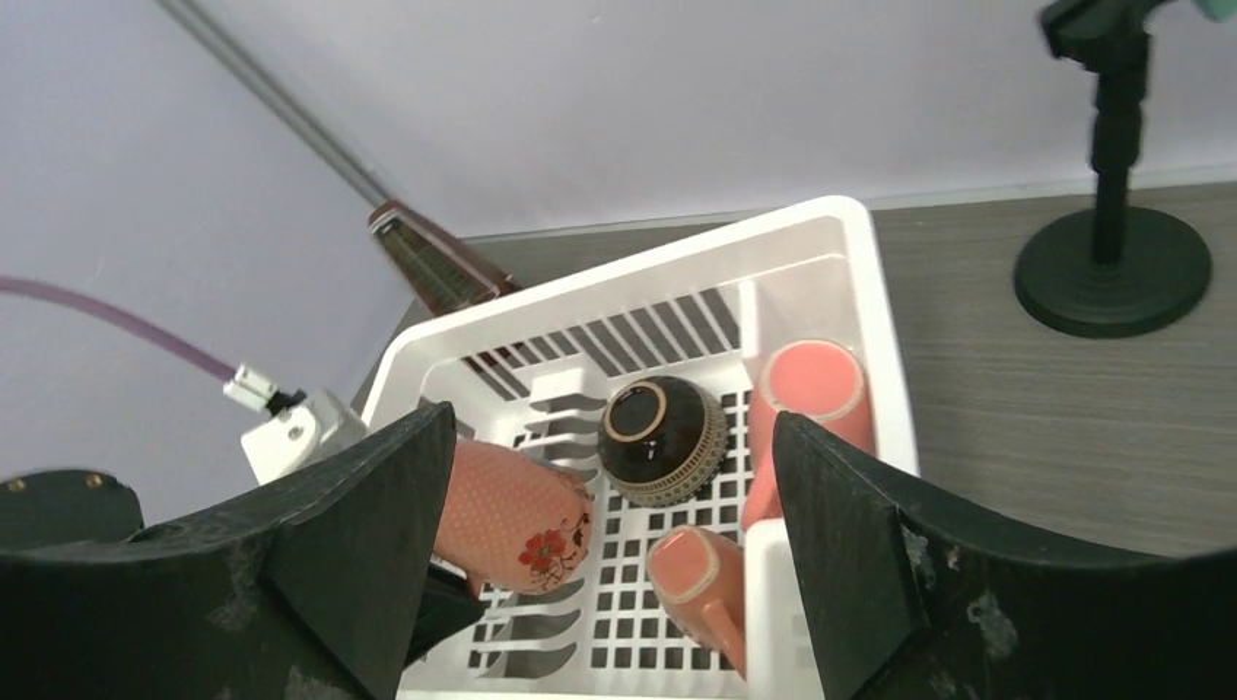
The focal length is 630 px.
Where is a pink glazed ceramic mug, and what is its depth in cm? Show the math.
Pixel: (517, 511)
Opposite edges: (503, 587), (530, 458)
Size in pixels = √((530 − 503)² + (587 − 458)²) = 132 px
Real size ≈ 7.4 cm
Distance = focal length × real size / size in pixels = 630 × 7.4 / 132 = 35.3 cm
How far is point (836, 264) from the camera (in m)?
0.436
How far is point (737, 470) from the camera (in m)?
0.491
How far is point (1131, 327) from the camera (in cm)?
40.7
